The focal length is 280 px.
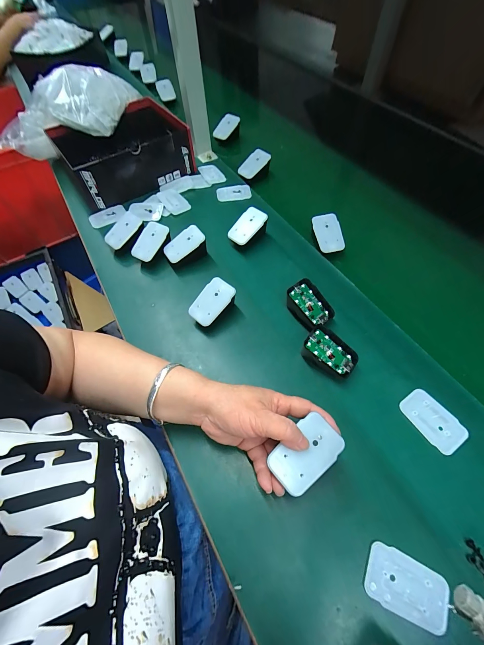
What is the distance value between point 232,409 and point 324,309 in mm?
212

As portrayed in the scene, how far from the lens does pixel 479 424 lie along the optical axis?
0.32 metres

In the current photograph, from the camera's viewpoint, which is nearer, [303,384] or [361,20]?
[303,384]

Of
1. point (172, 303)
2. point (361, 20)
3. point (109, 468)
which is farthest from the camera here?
point (361, 20)

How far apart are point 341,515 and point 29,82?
1382mm

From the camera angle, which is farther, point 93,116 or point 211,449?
point 93,116

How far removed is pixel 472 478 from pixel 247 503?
0.804 feet

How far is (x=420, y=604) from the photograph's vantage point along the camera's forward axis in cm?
25.0

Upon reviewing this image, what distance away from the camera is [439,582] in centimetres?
25.7

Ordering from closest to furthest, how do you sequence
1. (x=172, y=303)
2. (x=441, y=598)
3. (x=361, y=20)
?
1. (x=441, y=598)
2. (x=172, y=303)
3. (x=361, y=20)

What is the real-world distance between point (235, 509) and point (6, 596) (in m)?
0.20

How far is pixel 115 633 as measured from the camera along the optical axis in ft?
0.57

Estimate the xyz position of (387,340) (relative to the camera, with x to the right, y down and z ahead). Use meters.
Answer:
(0.204, 0.025, 0.386)

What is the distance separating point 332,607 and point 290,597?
0.126 ft

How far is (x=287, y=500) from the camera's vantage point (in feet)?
0.98

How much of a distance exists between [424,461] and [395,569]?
11.1cm

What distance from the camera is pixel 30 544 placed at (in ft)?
0.51

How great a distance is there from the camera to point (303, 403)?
282mm

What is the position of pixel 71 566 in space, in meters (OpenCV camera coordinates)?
(-0.104, 0.149, 0.169)

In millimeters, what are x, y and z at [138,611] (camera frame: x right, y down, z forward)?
(-71, 198, 189)

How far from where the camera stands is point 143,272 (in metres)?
0.47

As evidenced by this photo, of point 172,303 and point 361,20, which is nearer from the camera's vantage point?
point 172,303

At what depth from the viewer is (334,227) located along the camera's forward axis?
46.0cm
